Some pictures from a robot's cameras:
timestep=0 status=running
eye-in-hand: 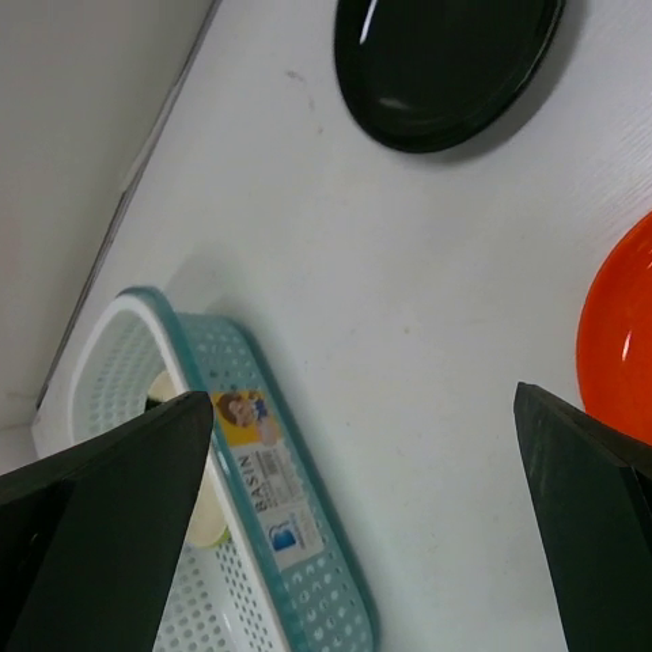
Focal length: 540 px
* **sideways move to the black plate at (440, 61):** Right 4 cm.
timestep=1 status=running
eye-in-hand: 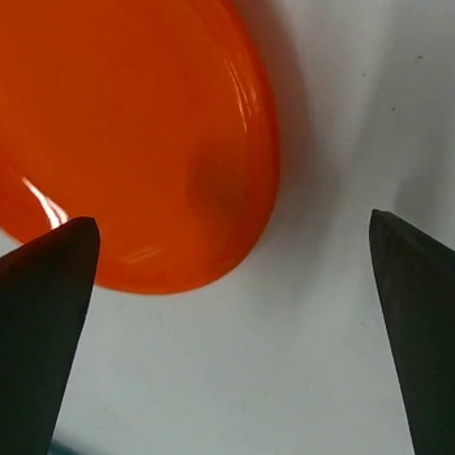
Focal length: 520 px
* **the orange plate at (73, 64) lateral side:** Left.
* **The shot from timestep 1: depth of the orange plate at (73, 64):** 17 cm.
